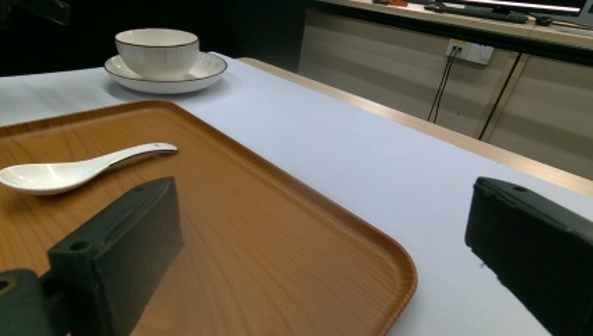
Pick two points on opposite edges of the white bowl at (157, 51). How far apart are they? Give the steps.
Actual size ≈ 10.3 cm
Edge pixels: (119, 53), (197, 53)
Size in the image = 197 − 119 = 78 px
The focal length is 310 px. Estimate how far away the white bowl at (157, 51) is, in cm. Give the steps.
Distance from the camera = focal length × actual size / size in the image = 310 × 10.3 / 78 = 40.9 cm
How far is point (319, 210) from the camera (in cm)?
25.5
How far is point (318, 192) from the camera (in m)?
0.26
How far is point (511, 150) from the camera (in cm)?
128.6
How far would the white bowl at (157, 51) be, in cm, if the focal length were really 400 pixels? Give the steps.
Distance from the camera = focal length × actual size / size in the image = 400 × 10.3 / 78 = 52.8 cm
